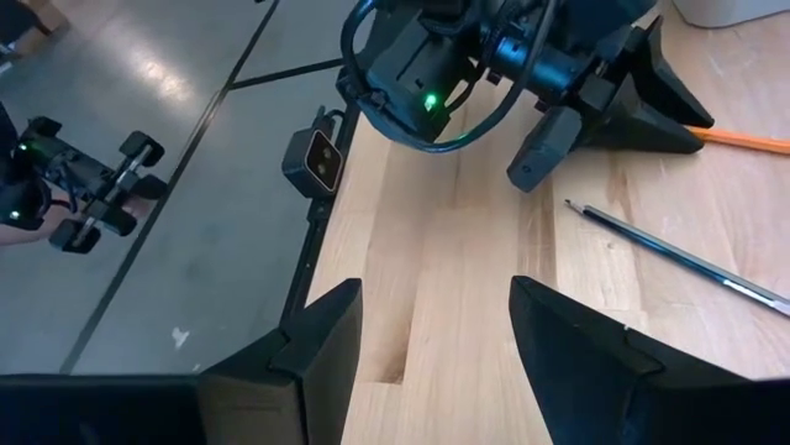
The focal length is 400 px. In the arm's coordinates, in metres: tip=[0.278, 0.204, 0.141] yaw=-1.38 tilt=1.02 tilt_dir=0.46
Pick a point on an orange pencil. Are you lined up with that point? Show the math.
Orange pencil: pixel (763, 144)
Going straight down, the gripper lands at: (521, 398)
Error right in the picture ≈ 0.169 m
Error up in the picture ≈ 0.134 m
Picture right, in the arm's axes = (cos(yaw), sin(yaw)) = (cos(-1.38), sin(-1.38)) = (0.190, -0.982)
Picture up, in the arm's axes = (-sin(yaw), cos(yaw)) = (0.982, 0.190)
Move = error right × picture right + error up × picture up = 0.169 × (0.190, -0.982) + 0.134 × (0.982, 0.190) = (0.164, -0.140) m
Target = tip + move = (0.278, 0.204) + (0.164, -0.140) = (0.442, 0.064) m
Length of the move = √(0.164² + (-0.140)²) = 0.216 m
Lined up (within 0.02 m)? 0.216 ≥ 0.02, so no
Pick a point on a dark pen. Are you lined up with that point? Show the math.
Dark pen: pixel (659, 246)
Going straight down, the gripper lands at: (521, 398)
Error right in the picture ≈ 0.094 m
Error up in the picture ≈ 0.079 m
Picture right, in the arm's axes = (cos(yaw), sin(yaw)) = (cos(-1.38), sin(-1.38)) = (0.190, -0.982)
Picture up, in the arm's axes = (-sin(yaw), cos(yaw)) = (0.982, 0.190)
Move = error right × picture right + error up × picture up = 0.094 × (0.190, -0.982) + 0.079 × (0.982, 0.190) = (0.095, -0.077) m
Target = tip + move = (0.278, 0.204) + (0.095, -0.077) = (0.373, 0.127) m
Length of the move = √(0.095² + (-0.077)²) = 0.122 m
Lined up (within 0.02 m)? 0.122 ≥ 0.02, so no
